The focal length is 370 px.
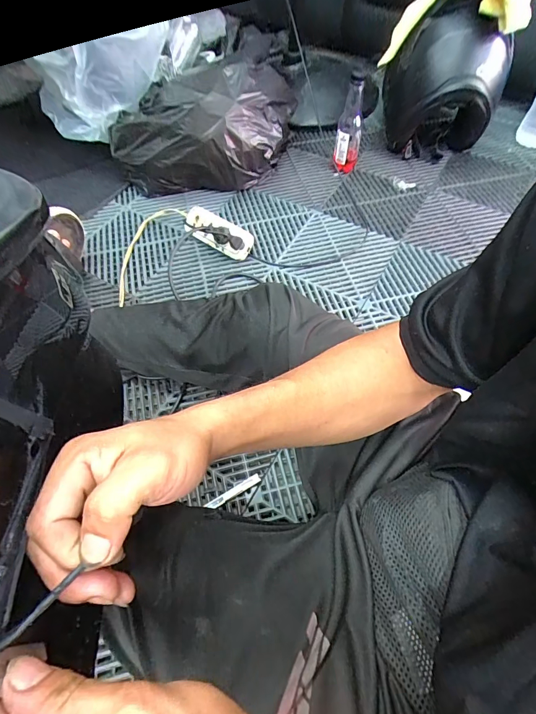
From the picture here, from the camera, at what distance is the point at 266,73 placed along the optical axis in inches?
32.02

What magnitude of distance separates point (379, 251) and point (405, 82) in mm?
399

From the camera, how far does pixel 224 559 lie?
0.29m

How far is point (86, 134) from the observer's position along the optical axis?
0.84m

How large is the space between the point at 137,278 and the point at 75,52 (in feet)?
1.45

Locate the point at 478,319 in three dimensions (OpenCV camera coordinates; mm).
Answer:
(155, -28, 273)

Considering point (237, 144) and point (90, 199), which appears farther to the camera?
point (90, 199)

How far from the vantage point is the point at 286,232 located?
79.3cm

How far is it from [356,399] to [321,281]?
1.463 ft

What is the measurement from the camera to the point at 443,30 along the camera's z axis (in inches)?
29.75

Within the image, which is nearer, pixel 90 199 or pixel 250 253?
pixel 250 253

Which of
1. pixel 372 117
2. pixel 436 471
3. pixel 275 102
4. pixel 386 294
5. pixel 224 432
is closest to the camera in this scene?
pixel 224 432

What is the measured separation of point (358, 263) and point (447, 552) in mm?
578

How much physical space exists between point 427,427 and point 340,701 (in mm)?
257

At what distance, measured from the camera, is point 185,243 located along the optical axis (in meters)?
0.77

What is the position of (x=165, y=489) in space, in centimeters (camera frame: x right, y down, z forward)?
(-5.6, 7.3, 20.4)

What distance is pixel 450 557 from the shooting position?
0.904ft

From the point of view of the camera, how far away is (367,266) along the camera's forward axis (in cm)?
74.0

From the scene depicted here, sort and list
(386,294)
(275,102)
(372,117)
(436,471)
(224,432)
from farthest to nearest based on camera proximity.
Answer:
(372,117)
(275,102)
(386,294)
(436,471)
(224,432)

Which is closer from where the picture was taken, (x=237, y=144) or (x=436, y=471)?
(x=436, y=471)

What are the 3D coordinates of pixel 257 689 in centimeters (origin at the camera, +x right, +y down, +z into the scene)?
(-0.7, 22.4, 25.0)

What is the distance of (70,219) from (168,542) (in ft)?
2.09

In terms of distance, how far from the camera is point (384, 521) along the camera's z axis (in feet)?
1.08
